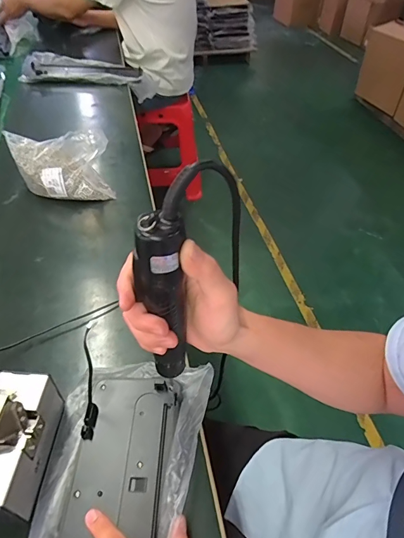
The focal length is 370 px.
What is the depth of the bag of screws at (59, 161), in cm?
73.0
